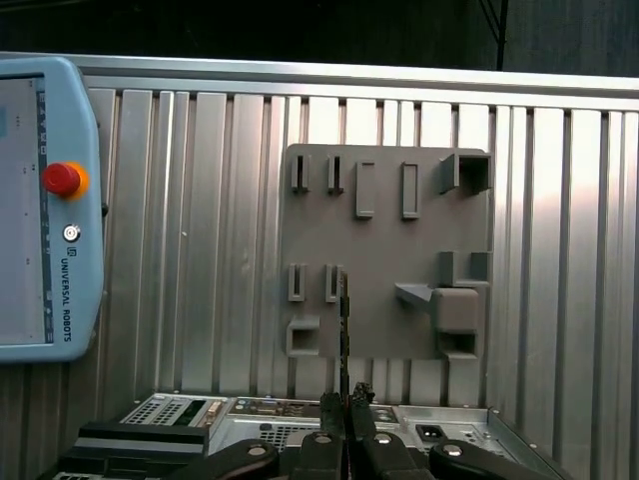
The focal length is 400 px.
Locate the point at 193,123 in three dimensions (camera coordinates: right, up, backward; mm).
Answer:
(-132, 128, -417)

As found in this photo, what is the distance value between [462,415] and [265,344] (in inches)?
8.33

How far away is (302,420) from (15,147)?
14.79 inches

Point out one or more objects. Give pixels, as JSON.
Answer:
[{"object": "ram", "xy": [344, 320]}]

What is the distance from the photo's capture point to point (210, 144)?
0.414 metres

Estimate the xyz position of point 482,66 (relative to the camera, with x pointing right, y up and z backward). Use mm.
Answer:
(516, 560, -1231)

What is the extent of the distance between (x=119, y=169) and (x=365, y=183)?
0.845 feet

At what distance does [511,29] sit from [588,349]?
119.9cm

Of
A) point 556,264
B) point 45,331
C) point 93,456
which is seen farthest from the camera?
point 556,264

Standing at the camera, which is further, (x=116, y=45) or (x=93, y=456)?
(x=116, y=45)

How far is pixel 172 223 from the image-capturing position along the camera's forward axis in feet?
1.351

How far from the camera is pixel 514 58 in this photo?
4.060 ft

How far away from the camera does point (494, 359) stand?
40.6 centimetres

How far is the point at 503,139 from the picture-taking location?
1.355 ft

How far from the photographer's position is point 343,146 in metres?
0.406

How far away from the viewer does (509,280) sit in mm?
408

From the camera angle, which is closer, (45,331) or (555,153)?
(45,331)

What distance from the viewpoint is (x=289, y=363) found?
408 millimetres
